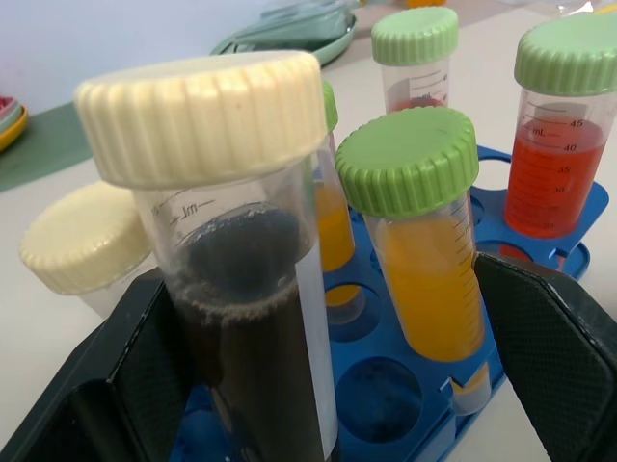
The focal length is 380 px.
The breadth of the green cap near (406, 164) is about 3.2 cm.
Out of the green cap near (406, 164) and the blue rack near (380, 409), the one further from the camera is the blue rack.
